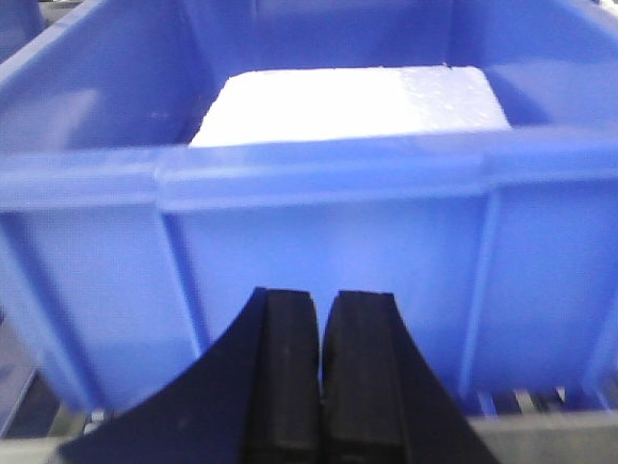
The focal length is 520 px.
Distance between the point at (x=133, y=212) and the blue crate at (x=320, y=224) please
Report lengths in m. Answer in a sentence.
My estimate is 0.080 metres.

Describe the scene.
Two dark gripper fingers point toward the side of a large blue plastic container with a thick rim and vertical ribs. A white, block-like object shows above the rim inside it. A grey bar runs across the bottom of the view, and the image is slightly blurry.

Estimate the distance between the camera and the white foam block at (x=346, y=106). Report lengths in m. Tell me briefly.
Somewhere near 0.463 metres.

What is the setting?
A large blue plastic container sits behind a grey, metal-looking bar.

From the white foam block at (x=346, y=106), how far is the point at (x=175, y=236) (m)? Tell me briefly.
0.274 metres

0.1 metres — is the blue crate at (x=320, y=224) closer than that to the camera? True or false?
False.

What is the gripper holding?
Nothing, as far as can be seen.

